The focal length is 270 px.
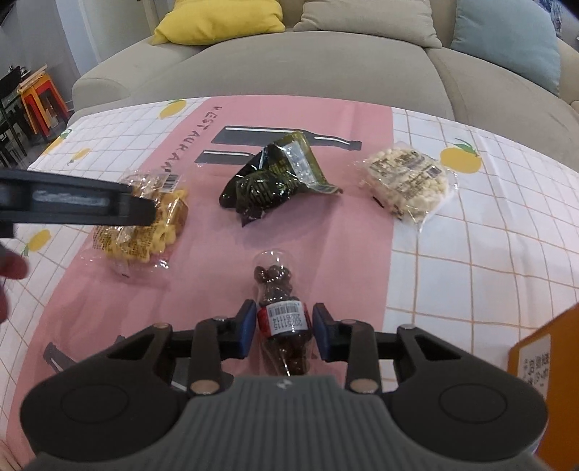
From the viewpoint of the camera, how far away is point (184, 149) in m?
0.296

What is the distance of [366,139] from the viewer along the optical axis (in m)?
0.277

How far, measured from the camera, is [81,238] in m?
0.230

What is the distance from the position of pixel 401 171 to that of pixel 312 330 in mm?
160

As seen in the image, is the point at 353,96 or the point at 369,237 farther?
the point at 353,96

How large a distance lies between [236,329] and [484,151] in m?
0.348

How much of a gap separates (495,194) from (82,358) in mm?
410

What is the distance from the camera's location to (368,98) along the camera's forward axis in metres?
0.354

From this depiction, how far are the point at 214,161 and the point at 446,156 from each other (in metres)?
0.258

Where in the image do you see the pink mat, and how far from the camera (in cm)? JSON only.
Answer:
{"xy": [325, 253], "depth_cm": 19.6}

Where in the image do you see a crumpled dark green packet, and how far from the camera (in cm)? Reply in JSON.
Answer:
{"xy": [274, 178], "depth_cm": 20.7}

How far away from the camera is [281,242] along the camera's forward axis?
0.673 feet

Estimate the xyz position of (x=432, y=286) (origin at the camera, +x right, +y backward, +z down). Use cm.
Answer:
(10.4, -17.2, 3.0)

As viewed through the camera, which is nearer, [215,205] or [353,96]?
[215,205]

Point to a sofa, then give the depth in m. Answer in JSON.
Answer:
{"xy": [289, 65], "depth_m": 0.436}

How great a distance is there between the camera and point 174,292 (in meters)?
0.187

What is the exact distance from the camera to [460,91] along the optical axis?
38.6cm

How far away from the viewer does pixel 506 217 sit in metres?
0.199

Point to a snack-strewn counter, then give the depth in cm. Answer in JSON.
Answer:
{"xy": [488, 232], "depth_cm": 19.3}

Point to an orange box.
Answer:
(543, 362)

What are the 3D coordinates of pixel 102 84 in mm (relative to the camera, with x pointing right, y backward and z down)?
(-500, -512, -435)

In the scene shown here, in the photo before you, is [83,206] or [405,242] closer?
[83,206]
